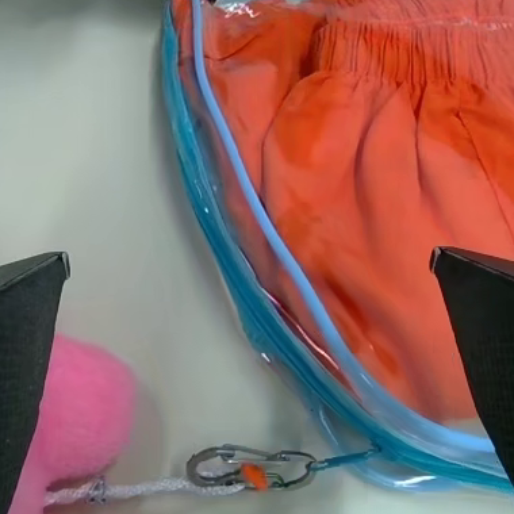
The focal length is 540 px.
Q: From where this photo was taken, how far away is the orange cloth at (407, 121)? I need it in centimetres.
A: 19.5
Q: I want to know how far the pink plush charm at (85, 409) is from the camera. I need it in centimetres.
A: 13.2
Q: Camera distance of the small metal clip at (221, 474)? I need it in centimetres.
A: 14.5
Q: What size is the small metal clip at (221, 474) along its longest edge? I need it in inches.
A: 1.4
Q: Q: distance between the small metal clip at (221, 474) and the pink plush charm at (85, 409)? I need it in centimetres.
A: 4.2
